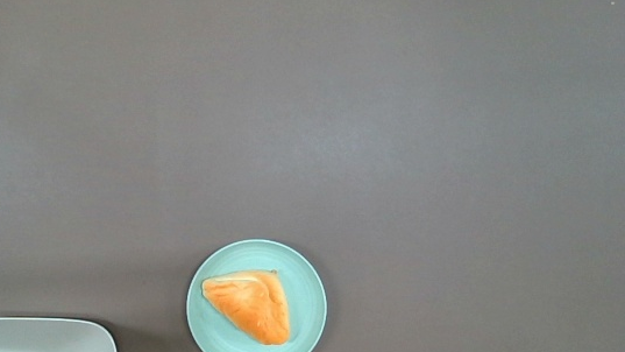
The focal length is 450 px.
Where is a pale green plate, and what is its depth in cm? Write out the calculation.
Pixel: (227, 345)
Endpoints: (186, 308), (326, 308)
Size in pixels = 326 − 186 = 140 px
Actual size ≈ 20.2 cm
Depth = focal length × actual size ÷ size in pixels = 450 × 20.2 ÷ 140 = 64.9 cm
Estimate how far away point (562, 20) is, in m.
0.629
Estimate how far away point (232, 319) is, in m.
0.630
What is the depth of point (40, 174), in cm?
65.2
